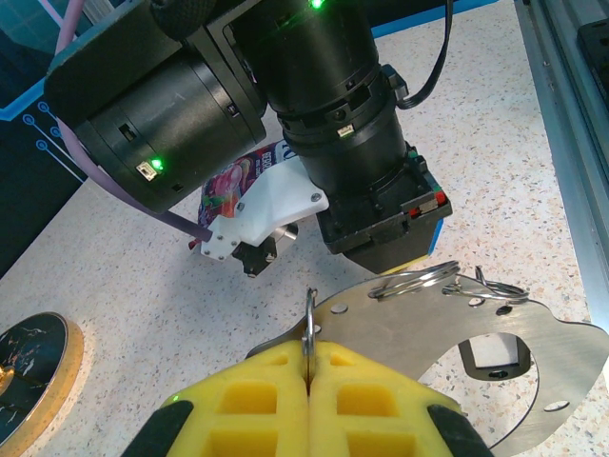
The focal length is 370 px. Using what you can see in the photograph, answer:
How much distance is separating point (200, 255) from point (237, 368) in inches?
12.98

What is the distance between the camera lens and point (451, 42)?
18.53 inches

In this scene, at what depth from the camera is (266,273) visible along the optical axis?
336mm

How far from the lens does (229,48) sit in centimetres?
13.1

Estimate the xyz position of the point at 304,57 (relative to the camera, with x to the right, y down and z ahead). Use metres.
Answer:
(0.000, -0.066, 0.143)

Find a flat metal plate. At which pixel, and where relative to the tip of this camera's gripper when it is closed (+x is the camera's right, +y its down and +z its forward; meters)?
(571, 362), offset (0.088, 0.011, 0.030)

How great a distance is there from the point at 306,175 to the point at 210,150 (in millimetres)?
84

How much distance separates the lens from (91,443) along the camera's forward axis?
0.951 ft

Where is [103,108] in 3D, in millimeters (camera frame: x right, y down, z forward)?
(-70, -41, 127)

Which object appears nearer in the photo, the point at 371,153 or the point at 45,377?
the point at 371,153

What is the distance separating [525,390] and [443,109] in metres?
0.286

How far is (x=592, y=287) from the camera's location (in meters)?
0.223

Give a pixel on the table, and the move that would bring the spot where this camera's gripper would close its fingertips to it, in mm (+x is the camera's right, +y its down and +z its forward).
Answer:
(476, 143), offset (156, -112, 243)

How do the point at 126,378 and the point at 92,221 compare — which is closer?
the point at 126,378

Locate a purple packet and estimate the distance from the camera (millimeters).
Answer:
(238, 186), 389 millimeters

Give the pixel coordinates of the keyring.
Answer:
(310, 309)

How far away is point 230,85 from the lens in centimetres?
13.3

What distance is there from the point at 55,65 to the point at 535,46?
463mm

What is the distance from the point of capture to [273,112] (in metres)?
0.540

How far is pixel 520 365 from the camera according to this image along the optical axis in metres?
0.131

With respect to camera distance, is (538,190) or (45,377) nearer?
(538,190)
